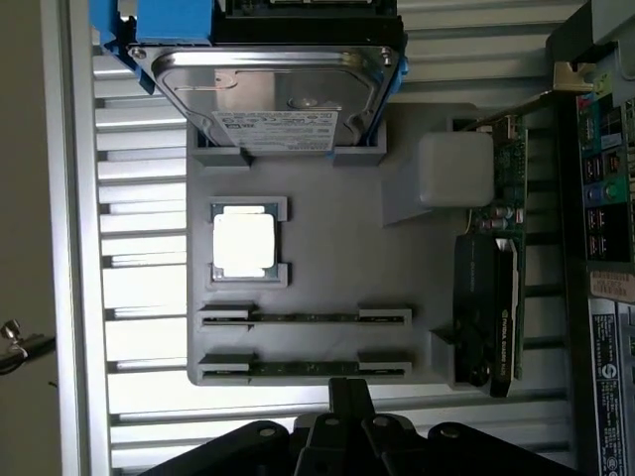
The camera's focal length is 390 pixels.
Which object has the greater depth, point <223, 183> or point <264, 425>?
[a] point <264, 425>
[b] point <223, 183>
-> b
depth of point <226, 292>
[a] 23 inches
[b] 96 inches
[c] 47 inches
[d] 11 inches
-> d
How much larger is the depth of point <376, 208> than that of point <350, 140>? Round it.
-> 2 inches
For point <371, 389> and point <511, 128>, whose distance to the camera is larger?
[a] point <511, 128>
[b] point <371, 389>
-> b
